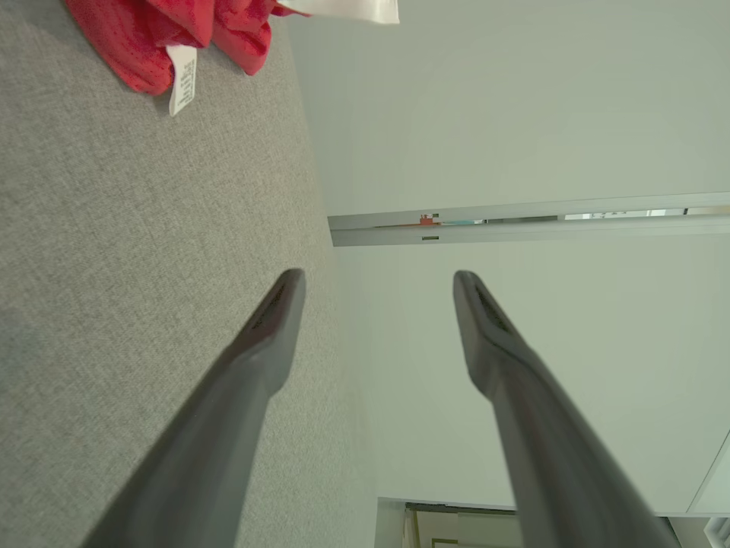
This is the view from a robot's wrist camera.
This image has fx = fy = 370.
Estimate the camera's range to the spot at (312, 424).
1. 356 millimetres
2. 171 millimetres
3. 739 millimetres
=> 1
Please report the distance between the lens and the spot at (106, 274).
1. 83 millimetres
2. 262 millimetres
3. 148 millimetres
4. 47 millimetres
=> 3
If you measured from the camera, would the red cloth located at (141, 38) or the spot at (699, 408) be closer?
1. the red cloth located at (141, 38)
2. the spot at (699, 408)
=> 1
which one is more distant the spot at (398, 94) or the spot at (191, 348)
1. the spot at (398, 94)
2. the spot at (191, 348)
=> 1
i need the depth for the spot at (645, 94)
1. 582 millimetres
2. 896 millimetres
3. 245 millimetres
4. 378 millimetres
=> 1
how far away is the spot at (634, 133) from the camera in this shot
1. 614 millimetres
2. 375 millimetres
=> 1
